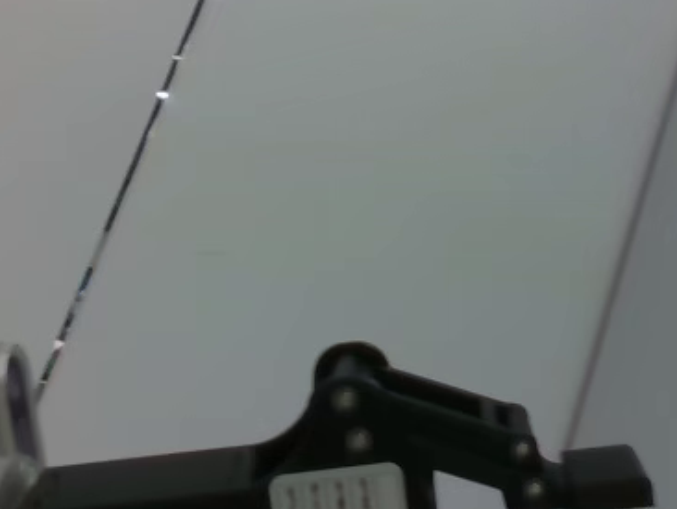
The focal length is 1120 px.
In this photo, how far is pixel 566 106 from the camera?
32.18 inches

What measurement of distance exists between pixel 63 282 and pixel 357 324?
19.2 cm

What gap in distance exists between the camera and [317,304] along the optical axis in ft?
2.436

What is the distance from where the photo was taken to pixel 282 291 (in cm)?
73.5

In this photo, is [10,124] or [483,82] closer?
[10,124]

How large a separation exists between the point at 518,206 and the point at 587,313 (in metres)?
0.093

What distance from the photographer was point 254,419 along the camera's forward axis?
724 mm

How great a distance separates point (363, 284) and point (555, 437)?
0.587 feet

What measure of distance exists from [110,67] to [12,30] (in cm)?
6.1

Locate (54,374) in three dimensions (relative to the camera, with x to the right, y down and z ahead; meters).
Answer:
(-0.169, 0.072, 0.683)

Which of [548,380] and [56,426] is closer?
[56,426]

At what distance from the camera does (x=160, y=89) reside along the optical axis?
2.348 feet

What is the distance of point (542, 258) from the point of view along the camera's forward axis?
2.629 ft

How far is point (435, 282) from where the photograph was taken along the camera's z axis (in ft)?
2.534

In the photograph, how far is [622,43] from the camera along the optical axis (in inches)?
32.93

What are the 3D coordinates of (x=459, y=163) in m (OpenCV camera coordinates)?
(0.086, -0.064, 0.785)

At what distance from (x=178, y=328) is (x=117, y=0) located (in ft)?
0.686

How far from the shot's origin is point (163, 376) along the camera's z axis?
0.704 m

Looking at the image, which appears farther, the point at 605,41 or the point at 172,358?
the point at 605,41

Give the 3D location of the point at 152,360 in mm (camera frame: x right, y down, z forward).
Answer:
(-115, 65, 703)

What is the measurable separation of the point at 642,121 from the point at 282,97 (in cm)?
28.5
